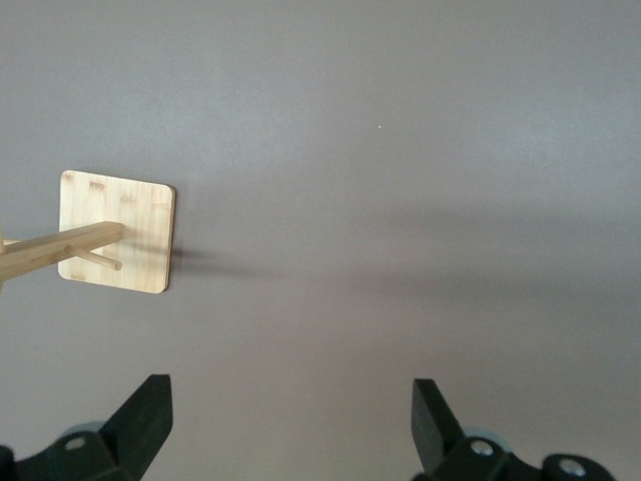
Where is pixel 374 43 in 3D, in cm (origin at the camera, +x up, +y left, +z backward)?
(26.0, -7.2, -54.3)

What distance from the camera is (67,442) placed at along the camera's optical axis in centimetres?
10.7

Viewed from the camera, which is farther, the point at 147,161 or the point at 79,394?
the point at 79,394

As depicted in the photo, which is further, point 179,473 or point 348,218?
point 179,473

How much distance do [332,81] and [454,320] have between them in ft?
1.252

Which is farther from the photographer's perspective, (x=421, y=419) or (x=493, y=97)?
(x=493, y=97)

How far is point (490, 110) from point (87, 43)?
0.553 metres

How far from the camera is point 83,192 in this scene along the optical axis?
580 millimetres

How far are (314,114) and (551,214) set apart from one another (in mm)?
358

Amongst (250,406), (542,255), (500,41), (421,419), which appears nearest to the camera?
(421,419)

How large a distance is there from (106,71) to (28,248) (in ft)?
0.936

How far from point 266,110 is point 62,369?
0.513 meters

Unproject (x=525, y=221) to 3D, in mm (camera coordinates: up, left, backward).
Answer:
(27, -288, -576)

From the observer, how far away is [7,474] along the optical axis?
0.099m

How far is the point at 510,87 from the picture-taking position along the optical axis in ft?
1.793

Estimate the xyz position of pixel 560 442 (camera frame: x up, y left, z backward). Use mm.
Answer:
(-316, -374, -632)

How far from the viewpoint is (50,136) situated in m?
0.576

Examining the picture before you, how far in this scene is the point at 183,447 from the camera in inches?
25.82

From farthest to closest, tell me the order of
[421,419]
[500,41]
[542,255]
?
[542,255] → [500,41] → [421,419]

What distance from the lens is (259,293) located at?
606mm

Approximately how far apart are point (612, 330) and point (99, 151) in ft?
2.584

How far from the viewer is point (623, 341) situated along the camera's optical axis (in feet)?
1.973

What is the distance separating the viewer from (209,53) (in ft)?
1.807
